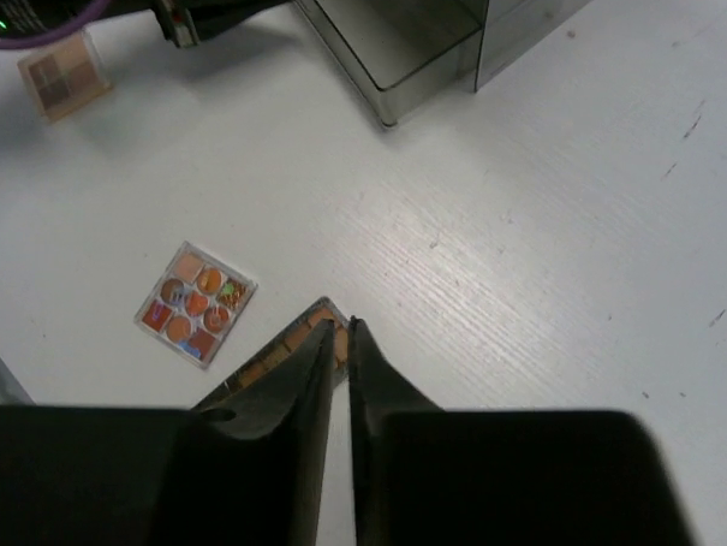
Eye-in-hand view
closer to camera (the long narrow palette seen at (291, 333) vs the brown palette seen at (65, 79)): The long narrow palette
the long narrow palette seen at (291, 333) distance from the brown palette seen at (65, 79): 30.8 cm
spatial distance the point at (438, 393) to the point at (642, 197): 19.5 cm
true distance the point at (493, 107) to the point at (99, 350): 34.7 cm
